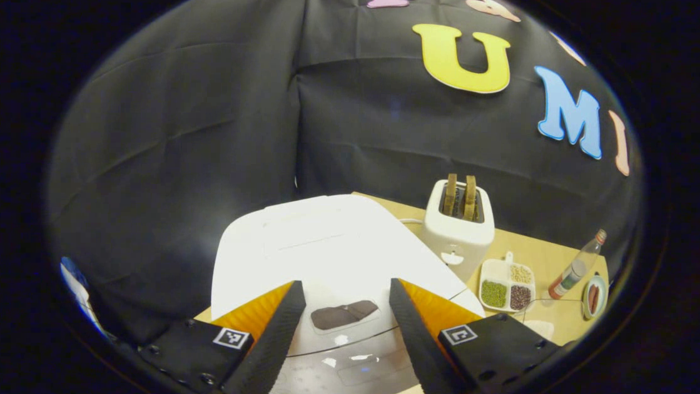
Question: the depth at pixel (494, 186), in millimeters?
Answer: 465

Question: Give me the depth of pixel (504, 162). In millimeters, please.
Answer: 421

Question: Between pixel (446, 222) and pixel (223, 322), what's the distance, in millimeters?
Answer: 320

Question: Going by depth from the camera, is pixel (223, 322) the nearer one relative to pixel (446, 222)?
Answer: Yes.

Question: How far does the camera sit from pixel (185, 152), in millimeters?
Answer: 387

